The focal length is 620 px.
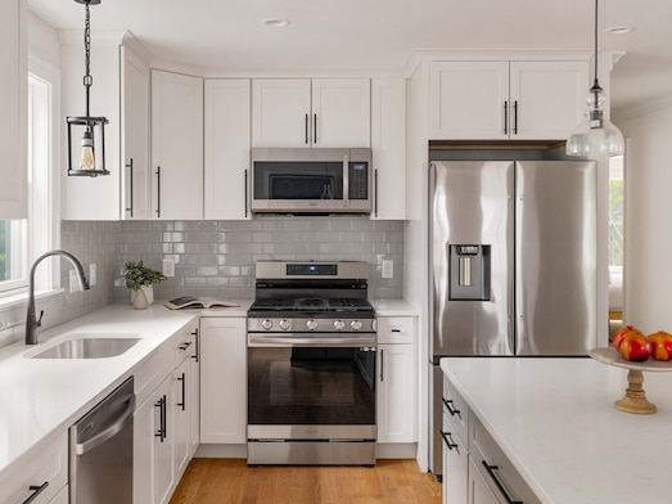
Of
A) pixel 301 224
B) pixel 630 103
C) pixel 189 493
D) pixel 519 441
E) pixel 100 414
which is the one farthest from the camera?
pixel 630 103

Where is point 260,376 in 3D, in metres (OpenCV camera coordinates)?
(-0.44, 0.72, 3.63)

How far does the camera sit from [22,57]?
2.00 metres

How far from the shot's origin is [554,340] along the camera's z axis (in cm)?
353

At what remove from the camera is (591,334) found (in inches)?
139

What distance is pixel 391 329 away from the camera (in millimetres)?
3681

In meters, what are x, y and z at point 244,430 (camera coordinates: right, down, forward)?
(-0.55, 1.06, 3.71)

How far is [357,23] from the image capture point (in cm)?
304

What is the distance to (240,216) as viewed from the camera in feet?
12.8

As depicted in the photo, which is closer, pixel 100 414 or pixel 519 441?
pixel 519 441

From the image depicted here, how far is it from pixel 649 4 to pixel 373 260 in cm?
218

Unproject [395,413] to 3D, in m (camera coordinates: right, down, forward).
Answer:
(0.35, 0.96, 3.73)

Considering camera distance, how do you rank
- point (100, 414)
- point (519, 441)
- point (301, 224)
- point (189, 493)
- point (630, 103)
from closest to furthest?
point (519, 441), point (100, 414), point (189, 493), point (301, 224), point (630, 103)

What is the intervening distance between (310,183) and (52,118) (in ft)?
4.93

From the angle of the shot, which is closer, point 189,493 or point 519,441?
point 519,441

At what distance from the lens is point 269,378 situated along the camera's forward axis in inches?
143

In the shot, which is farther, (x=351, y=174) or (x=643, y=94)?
(x=643, y=94)

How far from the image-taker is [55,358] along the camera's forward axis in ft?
8.62

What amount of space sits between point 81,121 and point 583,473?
231 centimetres

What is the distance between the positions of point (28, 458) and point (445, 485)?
1595 millimetres

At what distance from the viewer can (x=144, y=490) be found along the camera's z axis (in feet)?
8.13

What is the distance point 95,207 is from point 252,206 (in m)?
0.97

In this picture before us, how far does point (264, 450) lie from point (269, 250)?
1324 millimetres
